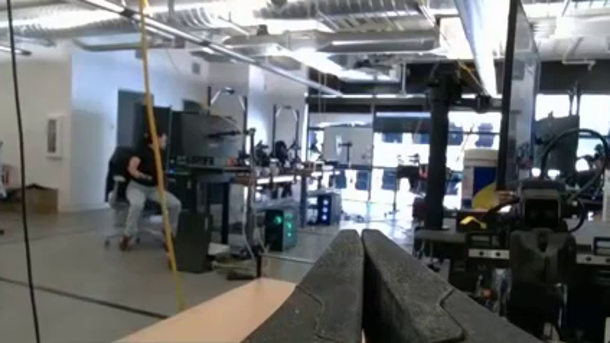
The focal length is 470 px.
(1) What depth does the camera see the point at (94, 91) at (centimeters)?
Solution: around 569.4 centimeters
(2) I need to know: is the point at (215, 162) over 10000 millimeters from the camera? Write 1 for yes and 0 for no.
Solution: 0
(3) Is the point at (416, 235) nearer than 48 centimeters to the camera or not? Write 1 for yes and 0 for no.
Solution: 0
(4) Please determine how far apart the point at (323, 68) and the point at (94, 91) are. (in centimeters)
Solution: around 279.1 centimeters
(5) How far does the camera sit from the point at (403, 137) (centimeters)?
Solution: around 488.2 centimeters
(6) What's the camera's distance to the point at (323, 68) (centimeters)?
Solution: around 525.2 centimeters
